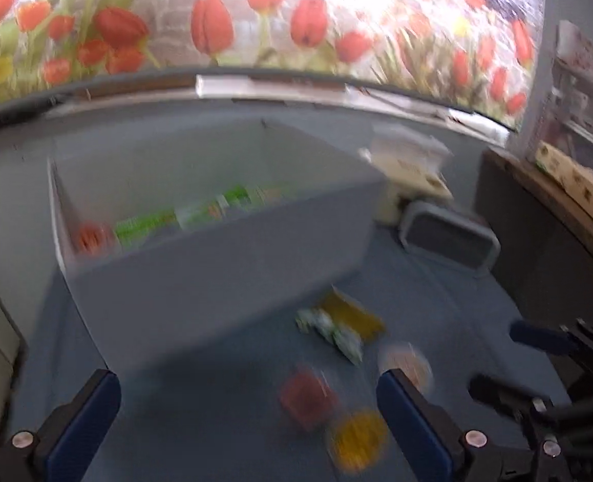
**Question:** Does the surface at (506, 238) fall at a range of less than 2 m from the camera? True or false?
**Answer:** True.

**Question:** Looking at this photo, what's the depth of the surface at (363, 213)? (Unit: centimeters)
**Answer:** ~29.9 cm.

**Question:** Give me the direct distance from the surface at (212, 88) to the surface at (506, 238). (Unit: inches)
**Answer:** ~38.3 in.

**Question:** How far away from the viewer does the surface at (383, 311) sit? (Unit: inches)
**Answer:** ~12.2 in.

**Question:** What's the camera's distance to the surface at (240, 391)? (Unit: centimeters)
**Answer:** ~21.5 cm.

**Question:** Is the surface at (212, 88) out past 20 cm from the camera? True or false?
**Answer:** True.

